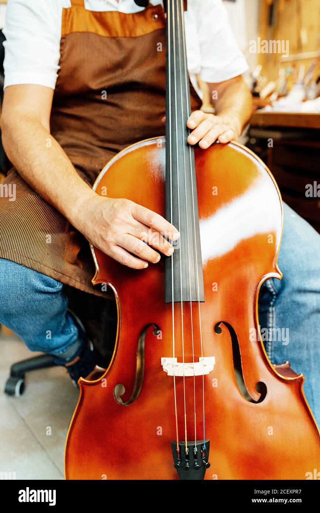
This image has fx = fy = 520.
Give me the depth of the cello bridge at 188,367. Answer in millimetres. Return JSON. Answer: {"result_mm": 894}
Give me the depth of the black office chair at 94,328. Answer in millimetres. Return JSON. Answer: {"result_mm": 1417}
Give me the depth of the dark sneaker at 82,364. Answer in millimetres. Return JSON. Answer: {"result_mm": 1352}
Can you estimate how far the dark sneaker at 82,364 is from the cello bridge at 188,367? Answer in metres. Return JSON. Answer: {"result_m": 0.530}
